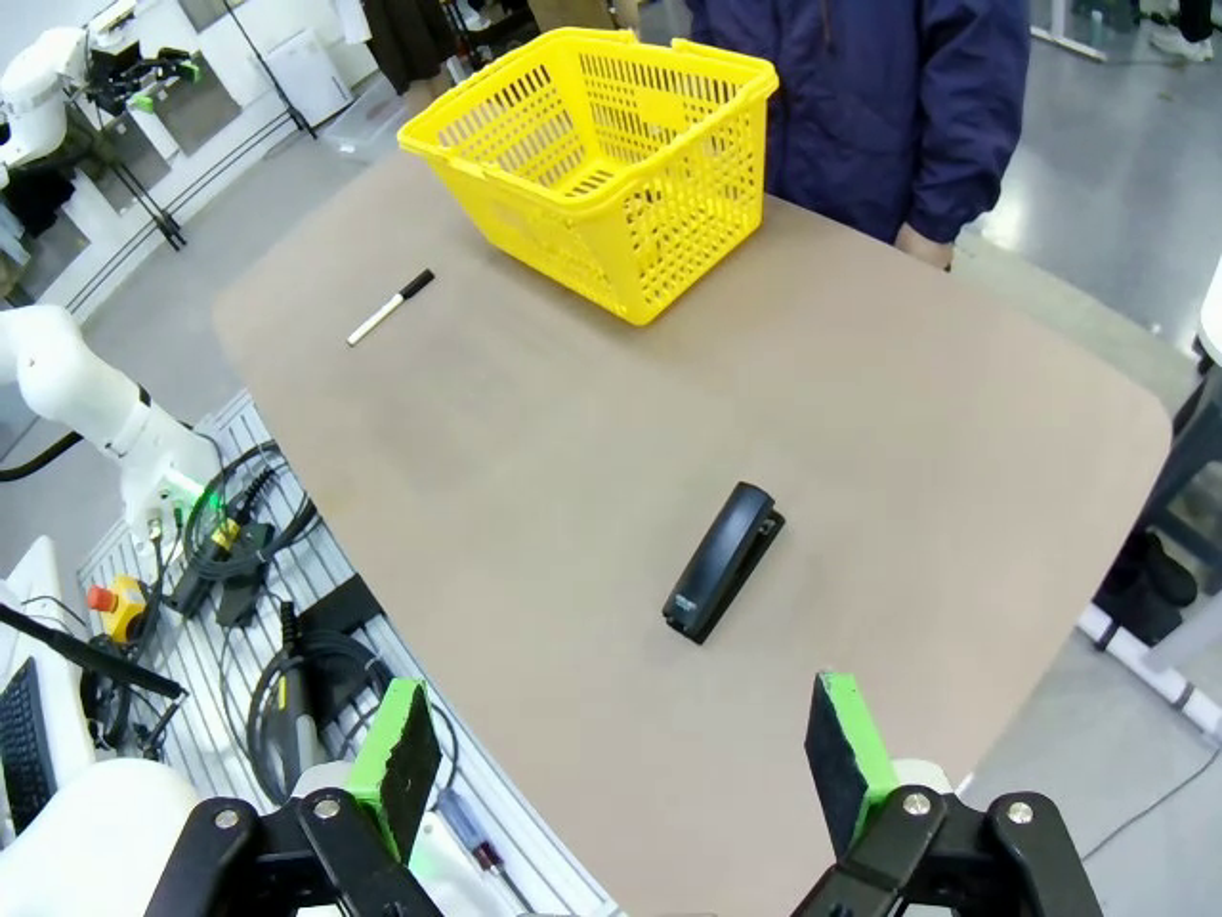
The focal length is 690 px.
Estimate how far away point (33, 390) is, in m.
0.676
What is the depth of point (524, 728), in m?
0.503
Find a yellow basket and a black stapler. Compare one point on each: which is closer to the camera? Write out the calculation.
Yellow basket: at (600, 153), depth ≈ 83.3 cm
Black stapler: at (749, 524), depth ≈ 48.2 cm
Comparison: 48.2 < 83.3
Closer to the camera: black stapler
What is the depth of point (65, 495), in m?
2.563
